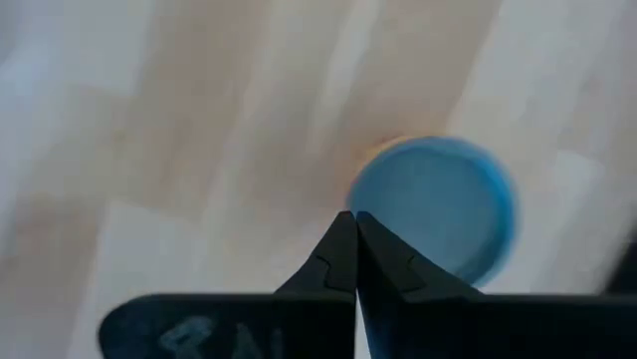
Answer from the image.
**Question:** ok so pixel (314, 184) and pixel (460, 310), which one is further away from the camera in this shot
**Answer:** pixel (314, 184)

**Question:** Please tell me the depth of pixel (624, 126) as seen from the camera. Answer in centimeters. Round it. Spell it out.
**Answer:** fourteen centimetres

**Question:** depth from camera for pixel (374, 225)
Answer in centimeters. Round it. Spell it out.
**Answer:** nine centimetres

